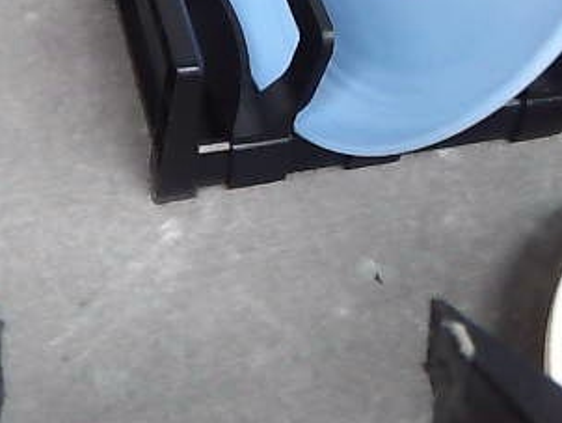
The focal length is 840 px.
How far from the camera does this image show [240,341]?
0.30m

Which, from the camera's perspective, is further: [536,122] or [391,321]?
[536,122]

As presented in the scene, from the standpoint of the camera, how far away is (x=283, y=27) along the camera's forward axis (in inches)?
13.37

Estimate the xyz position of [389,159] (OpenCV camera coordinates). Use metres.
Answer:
(0.045, -0.022, 0.355)

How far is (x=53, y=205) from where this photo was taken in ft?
1.03

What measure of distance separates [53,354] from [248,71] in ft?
0.43

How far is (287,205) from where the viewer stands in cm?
33.7

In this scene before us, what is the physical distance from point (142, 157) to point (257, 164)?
0.154ft

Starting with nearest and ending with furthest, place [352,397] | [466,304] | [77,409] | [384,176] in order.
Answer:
[77,409] → [352,397] → [466,304] → [384,176]

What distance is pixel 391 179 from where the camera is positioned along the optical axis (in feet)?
1.16

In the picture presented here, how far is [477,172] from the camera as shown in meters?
0.36

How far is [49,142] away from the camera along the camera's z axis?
1.079ft

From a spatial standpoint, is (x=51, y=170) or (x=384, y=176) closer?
(x=51, y=170)

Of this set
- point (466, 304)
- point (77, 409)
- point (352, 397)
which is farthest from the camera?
point (466, 304)

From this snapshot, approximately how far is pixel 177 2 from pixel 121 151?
0.08 metres

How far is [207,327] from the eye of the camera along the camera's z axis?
305mm

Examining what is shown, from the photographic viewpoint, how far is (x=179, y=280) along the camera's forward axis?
1.023ft

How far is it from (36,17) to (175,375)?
16.9 centimetres

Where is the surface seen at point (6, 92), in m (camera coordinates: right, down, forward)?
(-0.112, -0.048, 0.336)

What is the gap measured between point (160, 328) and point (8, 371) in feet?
0.17

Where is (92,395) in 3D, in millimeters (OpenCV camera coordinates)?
(-63, 61, 285)

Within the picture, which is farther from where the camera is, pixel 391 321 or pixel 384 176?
pixel 384 176

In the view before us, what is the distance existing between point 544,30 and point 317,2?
0.08 meters
